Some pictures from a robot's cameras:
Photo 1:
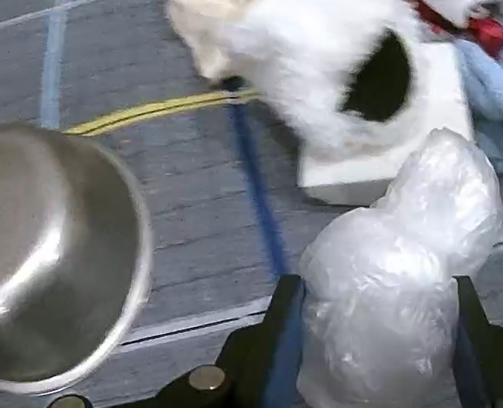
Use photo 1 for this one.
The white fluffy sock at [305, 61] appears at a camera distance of 6.5 inches.
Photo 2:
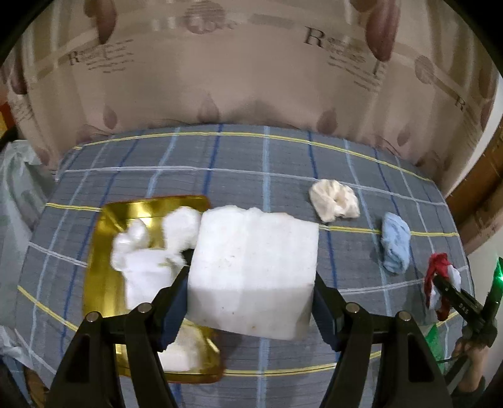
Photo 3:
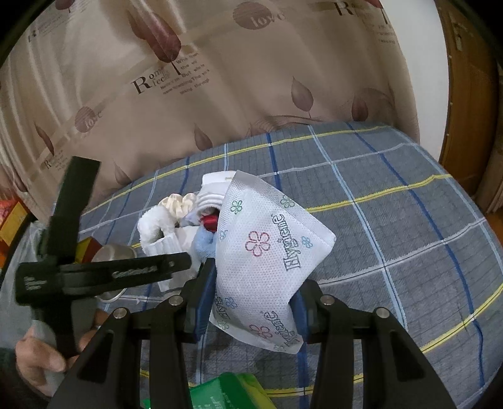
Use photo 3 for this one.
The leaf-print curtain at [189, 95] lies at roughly 13.8 inches from the camera.
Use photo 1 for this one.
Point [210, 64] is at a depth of 9.1 inches.
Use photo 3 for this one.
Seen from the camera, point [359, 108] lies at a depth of 15.6 inches.
